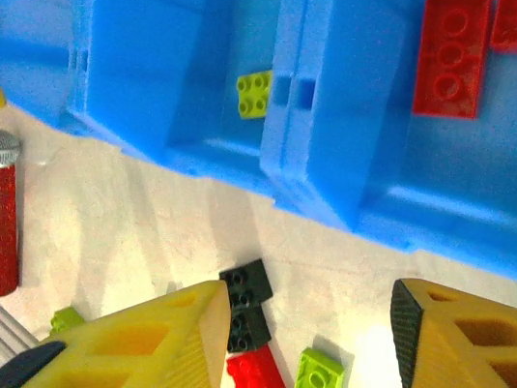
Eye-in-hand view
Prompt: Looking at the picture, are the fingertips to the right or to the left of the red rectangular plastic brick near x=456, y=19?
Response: Left

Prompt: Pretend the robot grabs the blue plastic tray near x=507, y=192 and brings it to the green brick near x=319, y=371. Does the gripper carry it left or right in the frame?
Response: Left

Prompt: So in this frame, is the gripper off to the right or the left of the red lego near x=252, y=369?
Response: Right

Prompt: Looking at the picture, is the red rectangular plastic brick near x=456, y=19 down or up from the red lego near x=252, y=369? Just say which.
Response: Up

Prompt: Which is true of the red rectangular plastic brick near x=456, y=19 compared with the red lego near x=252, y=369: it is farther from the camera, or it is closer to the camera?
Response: Closer

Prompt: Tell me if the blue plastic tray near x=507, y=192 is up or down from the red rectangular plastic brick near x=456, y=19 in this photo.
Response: Down

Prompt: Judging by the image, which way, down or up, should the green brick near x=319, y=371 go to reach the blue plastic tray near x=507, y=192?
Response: Up

